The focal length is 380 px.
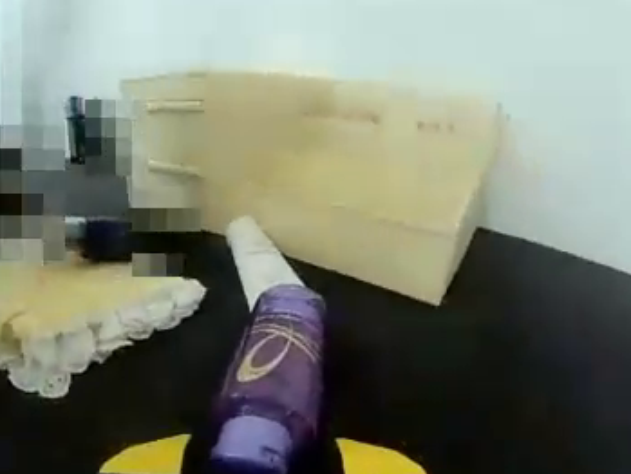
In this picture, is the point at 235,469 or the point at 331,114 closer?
the point at 235,469

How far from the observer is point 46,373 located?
143mm

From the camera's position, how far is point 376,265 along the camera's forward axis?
0.870 ft

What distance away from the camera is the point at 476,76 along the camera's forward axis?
379 mm

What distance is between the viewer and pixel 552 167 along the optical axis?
0.36 m

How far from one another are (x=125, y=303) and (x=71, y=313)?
0.107 feet

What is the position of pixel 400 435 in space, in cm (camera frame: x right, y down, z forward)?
(3.9, 8.4, 14.6)

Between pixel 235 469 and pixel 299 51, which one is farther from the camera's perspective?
pixel 299 51

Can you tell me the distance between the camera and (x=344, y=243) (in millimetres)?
273

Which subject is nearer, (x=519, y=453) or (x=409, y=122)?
(x=519, y=453)

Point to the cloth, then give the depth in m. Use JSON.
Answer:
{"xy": [75, 312], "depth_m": 0.173}

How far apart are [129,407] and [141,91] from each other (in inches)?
12.20

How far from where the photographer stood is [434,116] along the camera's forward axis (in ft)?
1.25

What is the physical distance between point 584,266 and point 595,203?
0.237 ft

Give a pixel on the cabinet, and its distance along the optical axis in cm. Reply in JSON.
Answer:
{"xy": [319, 176], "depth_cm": 31.2}

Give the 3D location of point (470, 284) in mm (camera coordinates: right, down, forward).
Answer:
(123, 36, 282)

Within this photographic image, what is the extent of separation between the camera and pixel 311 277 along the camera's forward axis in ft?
0.91

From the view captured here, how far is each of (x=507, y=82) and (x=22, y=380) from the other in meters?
0.49

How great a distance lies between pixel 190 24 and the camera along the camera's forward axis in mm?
548
